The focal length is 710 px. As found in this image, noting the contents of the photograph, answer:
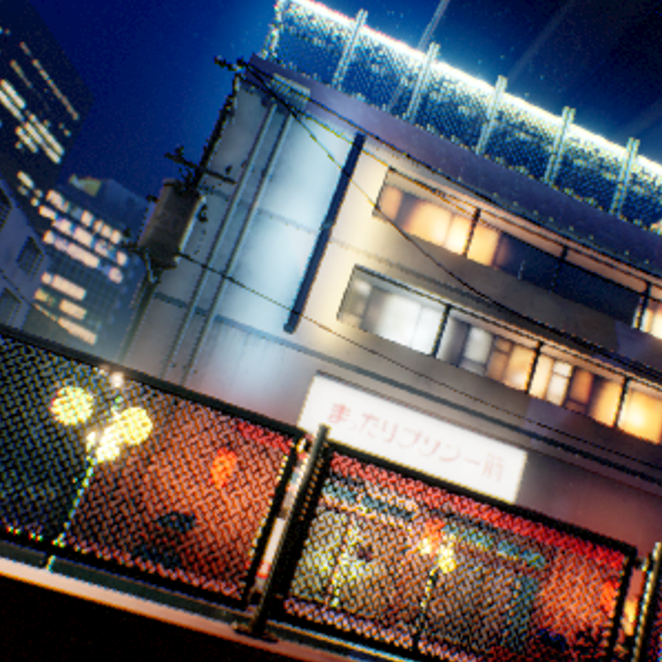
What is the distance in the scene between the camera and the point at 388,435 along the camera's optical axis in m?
18.0

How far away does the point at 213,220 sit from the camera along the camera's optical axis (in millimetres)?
18090

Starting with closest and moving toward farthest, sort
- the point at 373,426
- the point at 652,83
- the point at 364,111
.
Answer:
the point at 373,426 → the point at 364,111 → the point at 652,83

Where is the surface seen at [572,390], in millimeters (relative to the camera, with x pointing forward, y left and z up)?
(20043, -7077, -1771)

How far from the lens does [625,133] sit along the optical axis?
3573 centimetres

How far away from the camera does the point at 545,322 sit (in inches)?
756

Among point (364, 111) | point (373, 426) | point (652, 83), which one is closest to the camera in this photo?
point (373, 426)

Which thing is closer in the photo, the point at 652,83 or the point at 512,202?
the point at 512,202

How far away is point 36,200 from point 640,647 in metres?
87.0

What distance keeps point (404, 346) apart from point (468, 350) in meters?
2.44

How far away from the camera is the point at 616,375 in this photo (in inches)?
781

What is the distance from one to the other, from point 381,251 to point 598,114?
2338cm

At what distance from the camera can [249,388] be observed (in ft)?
56.9

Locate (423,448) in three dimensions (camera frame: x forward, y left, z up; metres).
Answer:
(18.06, -2.47, -3.07)

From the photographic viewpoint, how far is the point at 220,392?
17.2 m

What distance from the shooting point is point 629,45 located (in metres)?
31.0

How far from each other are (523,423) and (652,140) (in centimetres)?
2243

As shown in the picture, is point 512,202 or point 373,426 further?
point 512,202

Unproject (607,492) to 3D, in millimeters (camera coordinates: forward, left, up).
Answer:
(18791, -7680, -4482)

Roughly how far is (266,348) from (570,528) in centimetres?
1328

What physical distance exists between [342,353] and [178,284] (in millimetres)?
4328

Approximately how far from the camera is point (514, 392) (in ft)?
61.0
